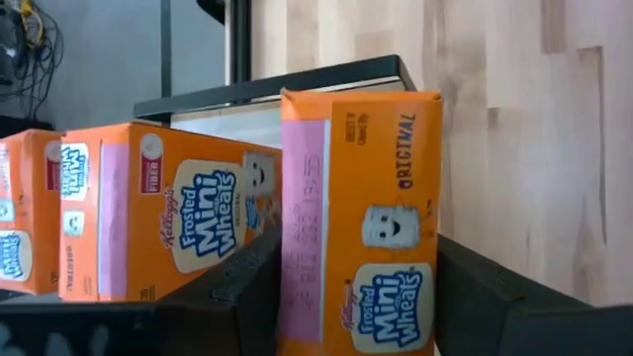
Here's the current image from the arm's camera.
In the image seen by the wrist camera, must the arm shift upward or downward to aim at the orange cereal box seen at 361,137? Up.
